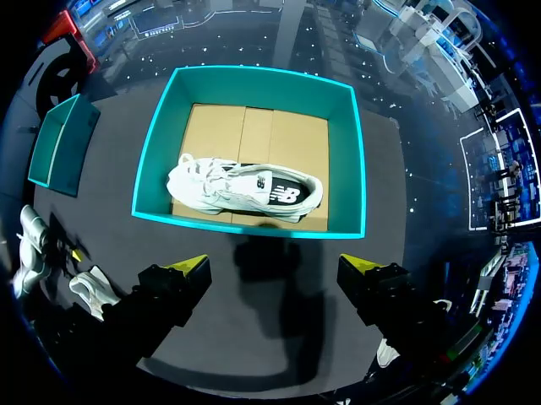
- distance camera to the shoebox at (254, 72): 11.3 inches
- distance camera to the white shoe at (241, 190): 11.0 inches
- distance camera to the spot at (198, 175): 11.3 inches
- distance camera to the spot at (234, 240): 14.3 inches
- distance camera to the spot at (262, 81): 12.3 inches
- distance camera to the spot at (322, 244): 15.1 inches
